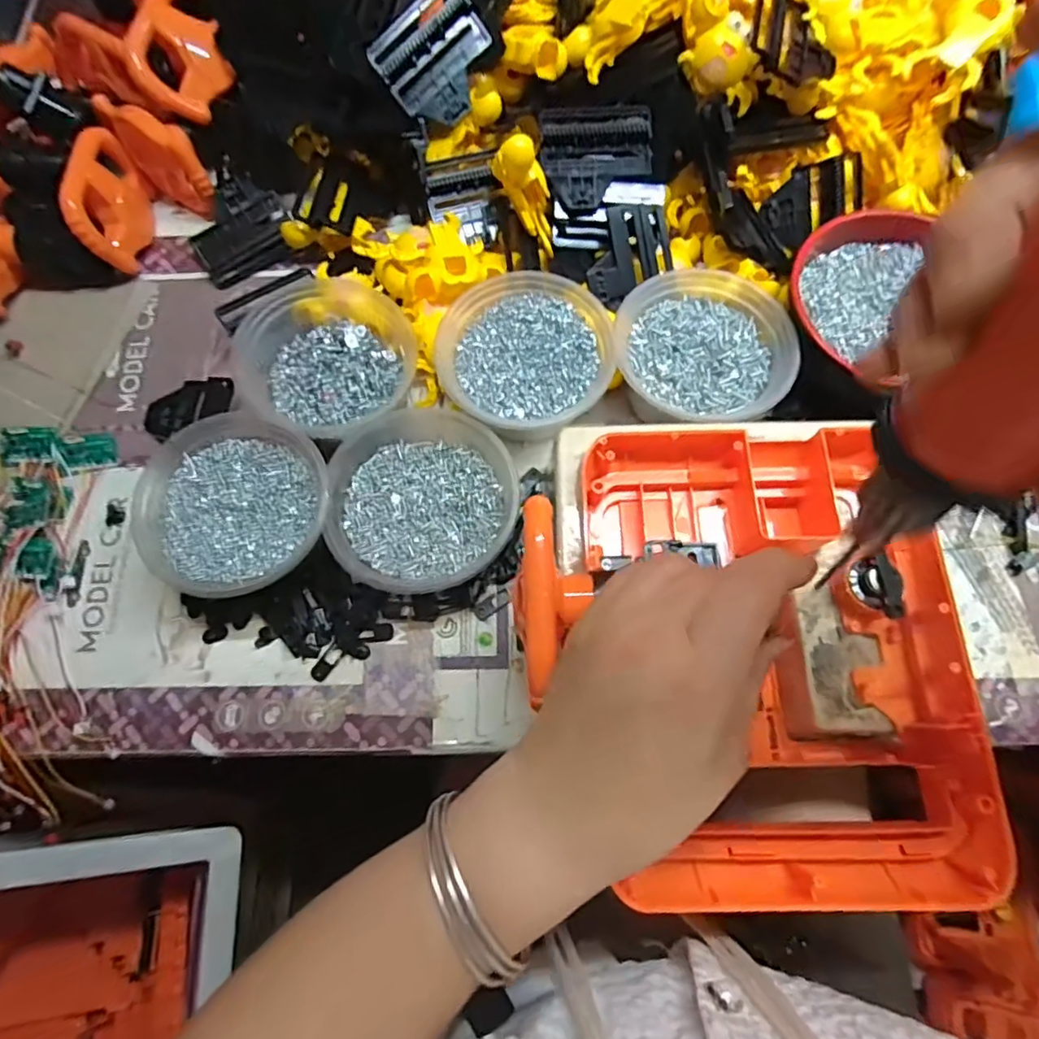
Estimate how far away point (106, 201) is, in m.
0.41
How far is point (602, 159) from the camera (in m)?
0.38
